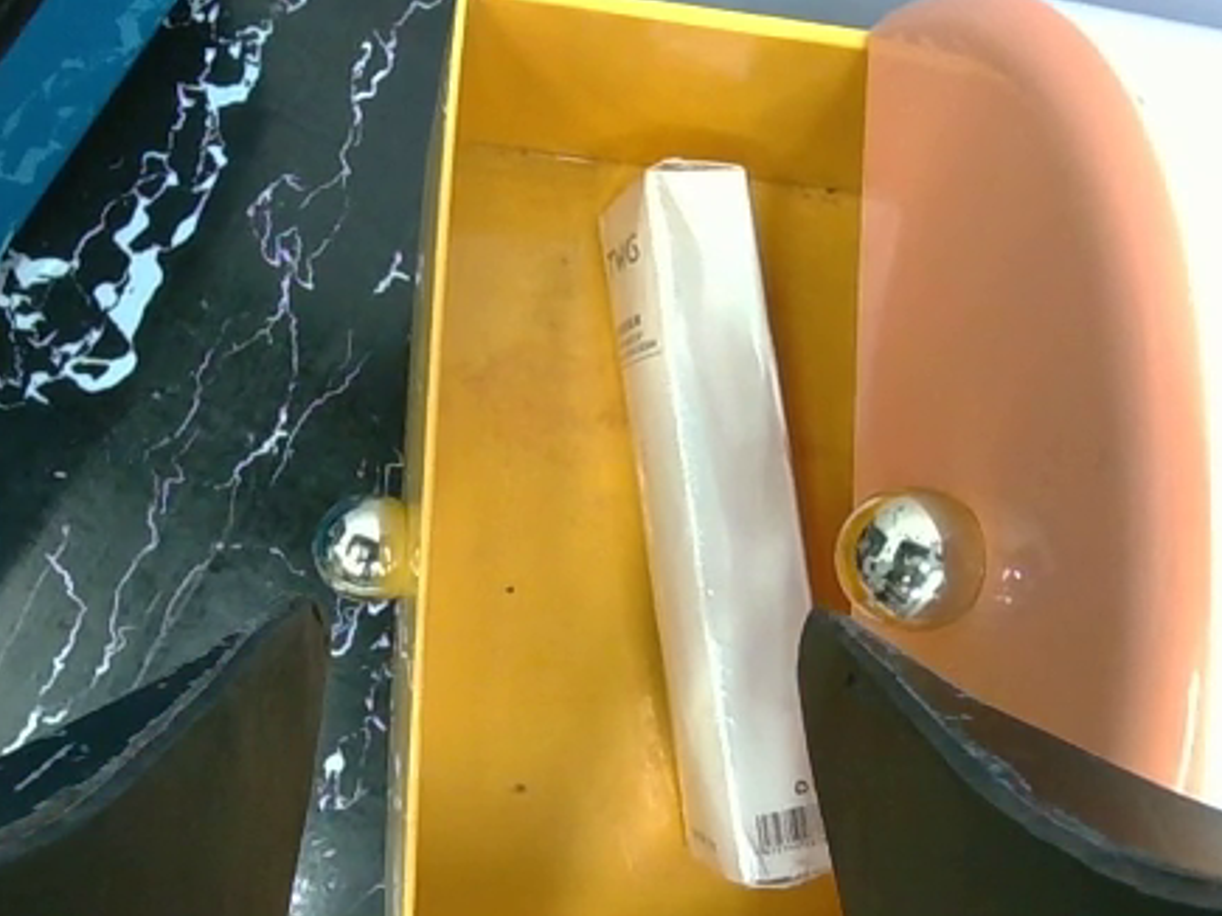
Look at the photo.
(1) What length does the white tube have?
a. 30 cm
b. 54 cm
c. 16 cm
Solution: c
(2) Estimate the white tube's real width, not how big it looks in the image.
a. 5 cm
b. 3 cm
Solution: b
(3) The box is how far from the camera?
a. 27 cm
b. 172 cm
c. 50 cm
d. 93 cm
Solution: a
